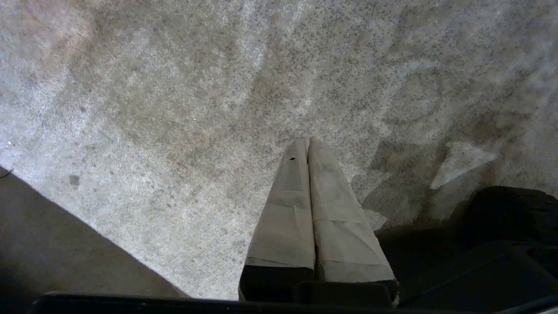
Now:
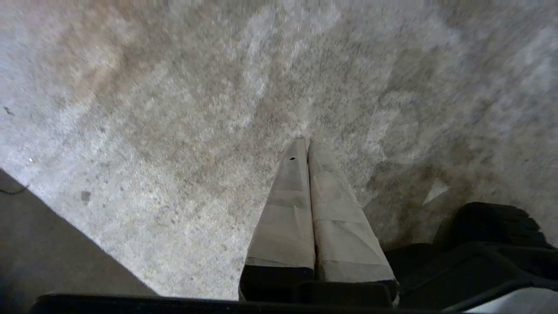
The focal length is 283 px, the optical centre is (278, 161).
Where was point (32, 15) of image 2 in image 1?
out of view
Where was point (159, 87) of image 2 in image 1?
[141, 59]
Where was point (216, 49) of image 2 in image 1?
[203, 12]
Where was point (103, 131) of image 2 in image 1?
[83, 110]
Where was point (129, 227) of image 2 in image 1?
[124, 211]
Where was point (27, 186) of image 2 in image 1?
[11, 170]
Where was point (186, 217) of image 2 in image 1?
[183, 201]
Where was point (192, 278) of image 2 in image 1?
[193, 260]
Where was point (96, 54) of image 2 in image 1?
[64, 20]
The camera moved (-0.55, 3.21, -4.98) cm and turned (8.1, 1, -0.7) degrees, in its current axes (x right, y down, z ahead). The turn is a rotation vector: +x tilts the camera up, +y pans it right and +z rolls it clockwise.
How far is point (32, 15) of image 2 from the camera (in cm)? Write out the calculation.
Match in image 1: out of view, so can't triangulate
Depth ≈ 44.5 cm
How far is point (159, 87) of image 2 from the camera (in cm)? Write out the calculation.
Match in image 1: (141, 59)
Lens distortion: small
Corrected for the turn = (141, 59) rotated by (-8.1, -1, 0.7) degrees = (141, 100)
Disparity in x = 141 − 159 = -18 px
Pixels from centre = 141 − 278 = -137 px
Depth = (focal length × move right − pixels from centre × move ahead) / disparity = (283 × (-0.55) − (-137) × (-4.98)) / (-18) = (-155.65 − 682.26) / (-18) = -837.91 / (-18) = 46.6 cm
